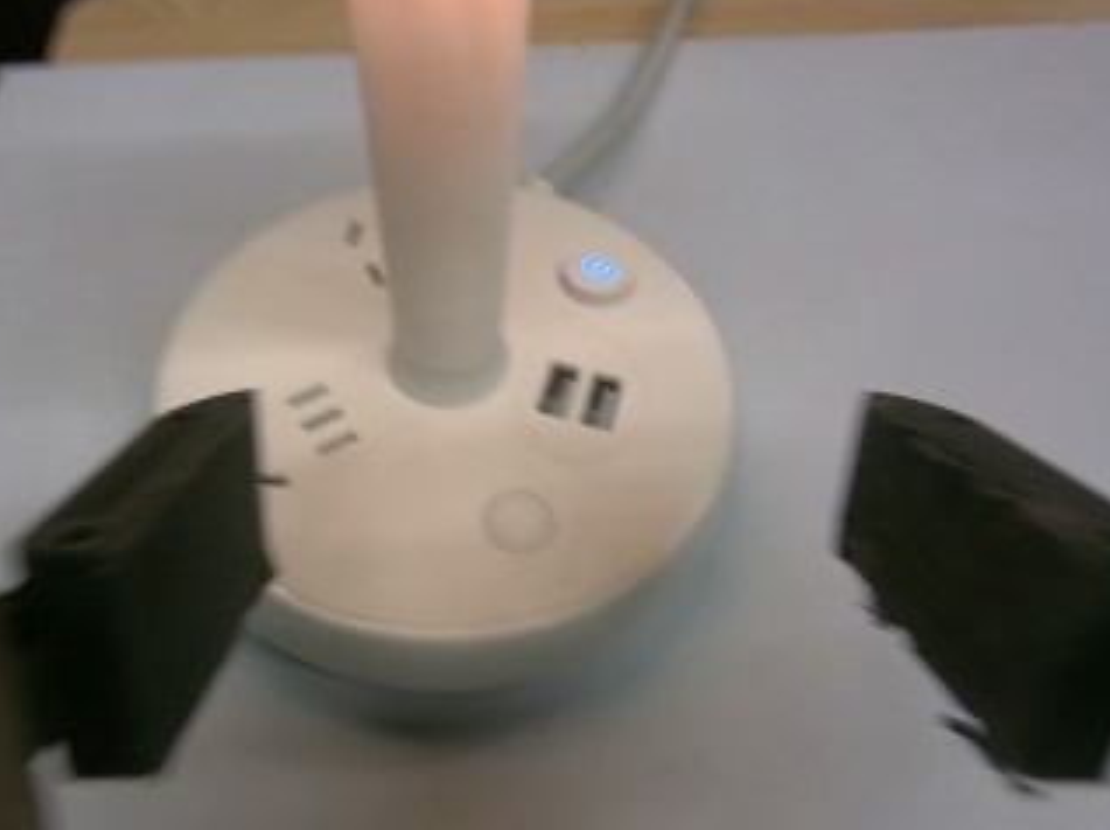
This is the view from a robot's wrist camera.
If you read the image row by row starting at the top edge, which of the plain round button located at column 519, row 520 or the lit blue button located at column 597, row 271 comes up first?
the lit blue button
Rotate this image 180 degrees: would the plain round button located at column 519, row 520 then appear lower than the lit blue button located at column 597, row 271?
no
